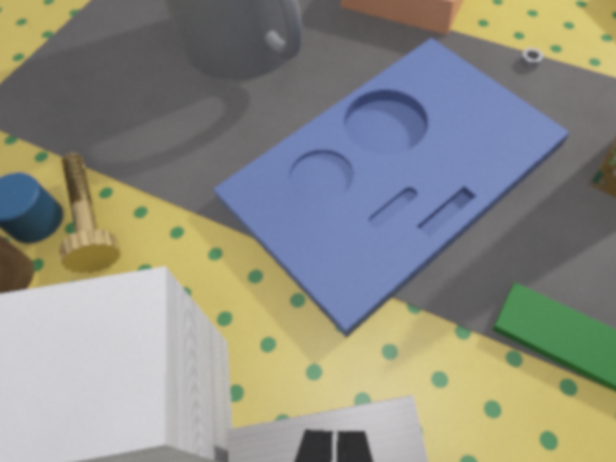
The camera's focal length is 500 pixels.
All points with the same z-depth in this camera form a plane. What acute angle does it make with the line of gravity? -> 60 deg
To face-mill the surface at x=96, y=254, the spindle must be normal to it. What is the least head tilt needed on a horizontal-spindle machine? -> 0 deg
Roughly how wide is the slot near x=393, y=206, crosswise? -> 0.9 cm
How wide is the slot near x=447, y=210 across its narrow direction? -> 1.0 cm
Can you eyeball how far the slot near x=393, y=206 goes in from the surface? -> 0.4 cm
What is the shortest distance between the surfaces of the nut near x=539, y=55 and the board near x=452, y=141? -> 3.7 cm
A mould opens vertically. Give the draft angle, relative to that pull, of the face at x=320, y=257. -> 90 deg
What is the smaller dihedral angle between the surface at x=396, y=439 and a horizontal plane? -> 0 deg
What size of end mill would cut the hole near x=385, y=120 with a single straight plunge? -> 5.3 cm
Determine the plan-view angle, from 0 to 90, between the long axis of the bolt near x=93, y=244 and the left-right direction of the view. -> 69 deg
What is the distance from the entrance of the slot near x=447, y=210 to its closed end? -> 0.7 cm
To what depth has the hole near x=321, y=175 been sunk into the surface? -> 0.4 cm
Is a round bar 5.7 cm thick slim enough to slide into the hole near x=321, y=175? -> no
